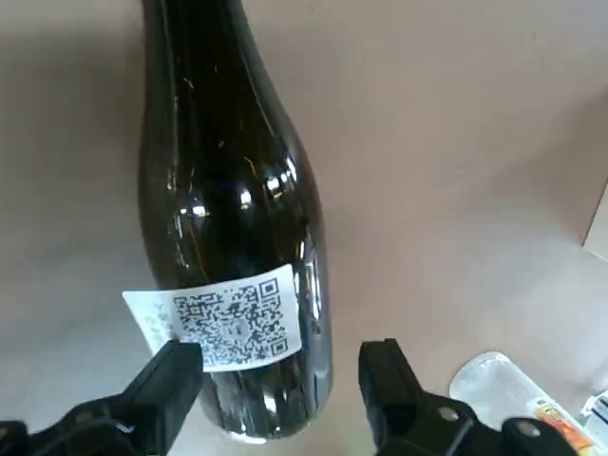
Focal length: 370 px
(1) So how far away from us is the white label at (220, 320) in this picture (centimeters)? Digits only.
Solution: 15.3
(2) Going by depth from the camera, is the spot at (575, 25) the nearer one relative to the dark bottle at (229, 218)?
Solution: No
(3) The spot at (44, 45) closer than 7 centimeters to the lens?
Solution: No
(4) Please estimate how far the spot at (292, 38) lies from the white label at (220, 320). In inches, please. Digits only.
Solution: 5.7
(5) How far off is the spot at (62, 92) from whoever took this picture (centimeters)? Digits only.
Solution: 16.0
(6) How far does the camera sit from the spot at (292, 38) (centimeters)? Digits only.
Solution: 18.8
